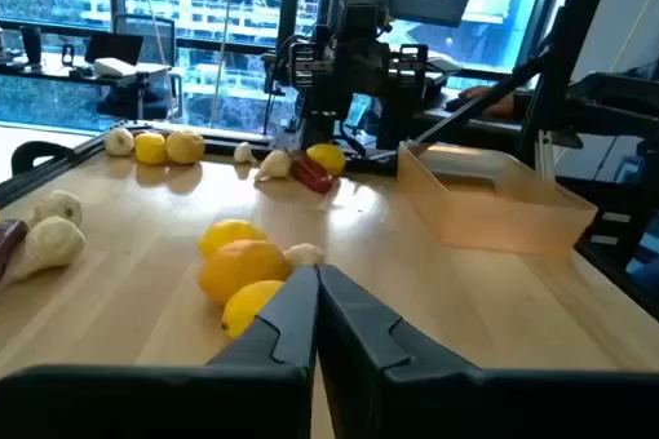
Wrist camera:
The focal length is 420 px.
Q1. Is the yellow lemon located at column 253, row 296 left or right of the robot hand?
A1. left

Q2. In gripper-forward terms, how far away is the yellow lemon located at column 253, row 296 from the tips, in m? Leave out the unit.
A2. 0.173

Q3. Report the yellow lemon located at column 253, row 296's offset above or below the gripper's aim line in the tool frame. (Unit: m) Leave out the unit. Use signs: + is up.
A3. -0.110

